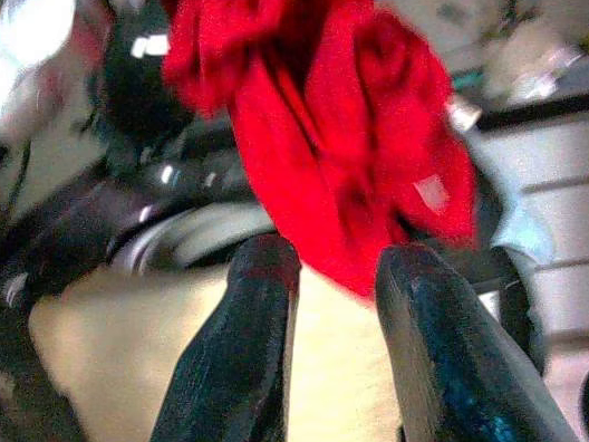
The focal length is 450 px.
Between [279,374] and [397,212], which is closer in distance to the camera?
[279,374]

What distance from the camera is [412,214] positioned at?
12.63 inches

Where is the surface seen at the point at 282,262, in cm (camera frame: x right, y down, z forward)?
(-0.2, 0.8, 8.4)

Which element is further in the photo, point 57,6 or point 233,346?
point 57,6

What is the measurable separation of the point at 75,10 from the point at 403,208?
0.817ft

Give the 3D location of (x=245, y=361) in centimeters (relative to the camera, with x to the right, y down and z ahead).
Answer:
(-0.6, 1.9, 6.0)

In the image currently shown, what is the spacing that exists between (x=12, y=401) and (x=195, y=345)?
46.2 centimetres

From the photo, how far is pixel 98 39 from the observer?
0.295 metres

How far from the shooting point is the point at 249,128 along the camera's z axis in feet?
1.057

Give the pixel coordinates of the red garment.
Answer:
(325, 119)

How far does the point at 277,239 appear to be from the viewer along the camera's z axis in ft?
0.302

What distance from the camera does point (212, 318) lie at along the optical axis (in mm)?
70

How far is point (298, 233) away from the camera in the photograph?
33.3 centimetres

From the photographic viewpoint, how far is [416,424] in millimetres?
71

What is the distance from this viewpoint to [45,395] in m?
0.422

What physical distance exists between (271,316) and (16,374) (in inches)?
17.75

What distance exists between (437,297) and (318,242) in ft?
0.841

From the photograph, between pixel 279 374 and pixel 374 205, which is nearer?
pixel 279 374
